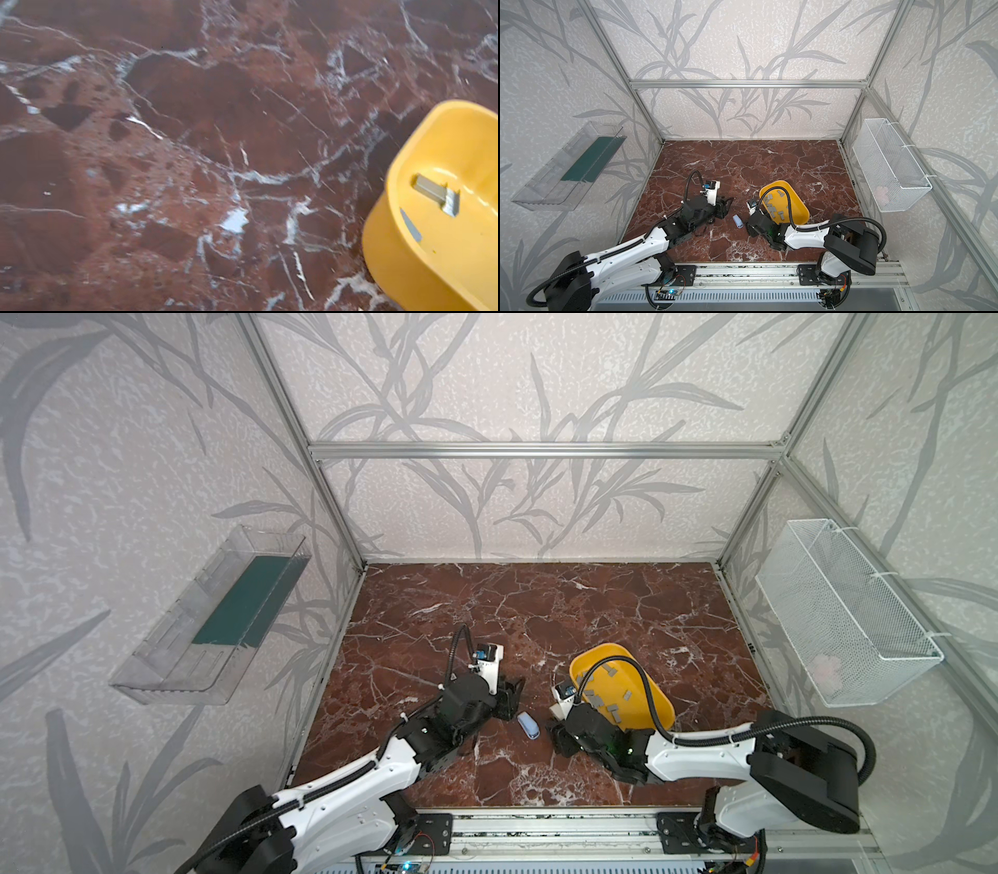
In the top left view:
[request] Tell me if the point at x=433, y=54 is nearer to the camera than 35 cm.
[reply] No
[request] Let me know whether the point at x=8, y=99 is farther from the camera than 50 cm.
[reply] No
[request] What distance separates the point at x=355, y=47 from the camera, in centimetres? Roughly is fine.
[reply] 44 cm
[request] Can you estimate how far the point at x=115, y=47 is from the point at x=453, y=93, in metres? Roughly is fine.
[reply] 0.33 m
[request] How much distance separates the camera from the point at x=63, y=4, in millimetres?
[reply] 371 mm
